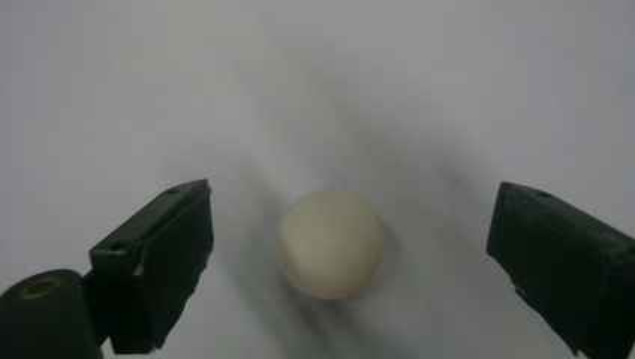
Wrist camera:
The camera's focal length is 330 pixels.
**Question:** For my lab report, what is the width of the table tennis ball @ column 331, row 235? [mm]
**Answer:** About 37 millimetres

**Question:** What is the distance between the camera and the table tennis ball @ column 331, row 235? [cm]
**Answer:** About 11.1 centimetres

